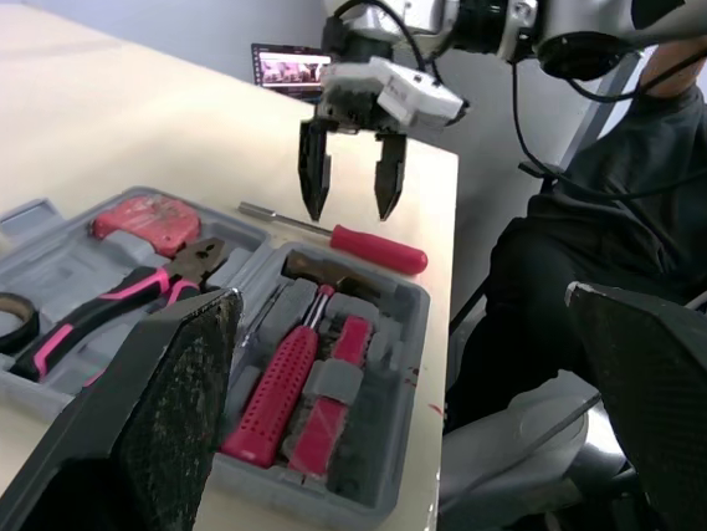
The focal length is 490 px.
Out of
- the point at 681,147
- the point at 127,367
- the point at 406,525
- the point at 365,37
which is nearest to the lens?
the point at 127,367

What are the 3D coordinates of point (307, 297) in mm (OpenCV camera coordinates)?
(-30, 21, 324)

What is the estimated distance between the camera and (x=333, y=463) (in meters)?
0.23

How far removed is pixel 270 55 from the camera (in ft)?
3.56

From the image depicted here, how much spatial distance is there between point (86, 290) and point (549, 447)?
1.170 feet

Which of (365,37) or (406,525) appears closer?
(406,525)

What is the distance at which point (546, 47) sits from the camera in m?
0.36

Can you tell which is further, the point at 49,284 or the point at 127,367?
the point at 49,284

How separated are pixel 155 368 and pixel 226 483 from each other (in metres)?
0.17

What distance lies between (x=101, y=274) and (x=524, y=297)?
67.5 centimetres

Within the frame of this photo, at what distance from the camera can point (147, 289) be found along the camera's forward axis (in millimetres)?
287

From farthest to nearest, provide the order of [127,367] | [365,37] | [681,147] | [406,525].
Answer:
[681,147] > [365,37] > [406,525] > [127,367]

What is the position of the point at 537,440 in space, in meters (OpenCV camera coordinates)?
(0.152, 0.145, 0.400)

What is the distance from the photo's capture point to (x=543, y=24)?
0.36 metres

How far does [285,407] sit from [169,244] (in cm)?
15.3

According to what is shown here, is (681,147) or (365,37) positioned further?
(681,147)

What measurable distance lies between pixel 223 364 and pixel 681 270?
1.10 metres

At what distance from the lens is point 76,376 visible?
0.23m

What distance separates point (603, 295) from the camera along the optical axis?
9.0 cm

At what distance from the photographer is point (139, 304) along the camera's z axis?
0.28 meters

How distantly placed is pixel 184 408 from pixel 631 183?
3.651 feet

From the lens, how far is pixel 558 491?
15.01 inches

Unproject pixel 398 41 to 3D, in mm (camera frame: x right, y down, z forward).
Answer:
(33, -164, 352)
